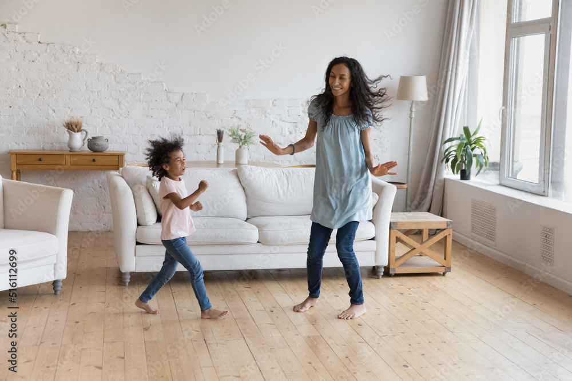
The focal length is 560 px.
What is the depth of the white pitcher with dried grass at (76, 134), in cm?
505.5
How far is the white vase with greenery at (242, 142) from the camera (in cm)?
497.7
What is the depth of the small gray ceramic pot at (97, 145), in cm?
505.5
